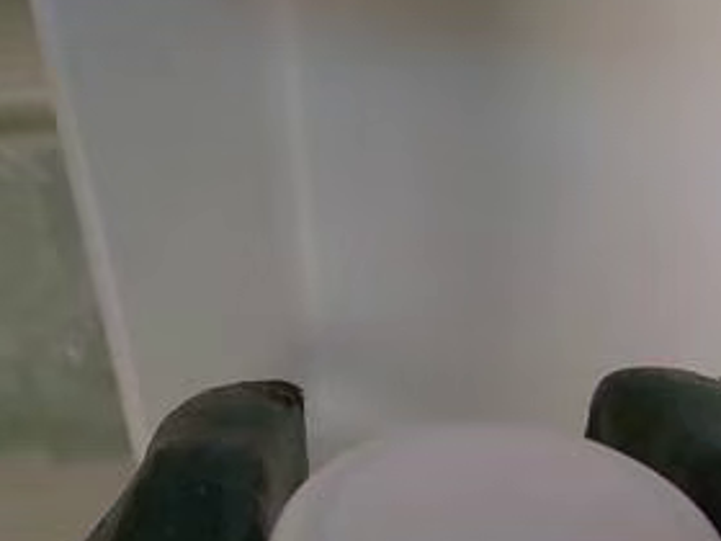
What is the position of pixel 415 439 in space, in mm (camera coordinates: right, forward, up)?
(4, 74, -12)

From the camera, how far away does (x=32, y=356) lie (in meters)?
0.637

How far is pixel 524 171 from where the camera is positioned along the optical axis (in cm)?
31.6

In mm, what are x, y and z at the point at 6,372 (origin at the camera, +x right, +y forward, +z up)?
(-217, 643, -63)

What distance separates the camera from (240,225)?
1.229 ft

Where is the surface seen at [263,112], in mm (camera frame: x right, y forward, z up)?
(-33, 360, 53)

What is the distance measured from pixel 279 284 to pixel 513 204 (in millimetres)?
109

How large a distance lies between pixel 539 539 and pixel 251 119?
0.307 metres

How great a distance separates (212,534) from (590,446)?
0.027m

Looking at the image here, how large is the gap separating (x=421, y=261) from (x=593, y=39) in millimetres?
115

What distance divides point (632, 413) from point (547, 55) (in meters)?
0.216

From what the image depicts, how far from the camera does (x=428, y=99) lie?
0.328 metres

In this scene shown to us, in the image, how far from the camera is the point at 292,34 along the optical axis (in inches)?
13.64

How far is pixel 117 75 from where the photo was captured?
32.6 centimetres

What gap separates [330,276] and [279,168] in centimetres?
4.9

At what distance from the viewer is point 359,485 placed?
0.069 metres

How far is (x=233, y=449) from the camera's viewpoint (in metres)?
0.076

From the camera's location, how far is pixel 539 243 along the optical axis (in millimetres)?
325
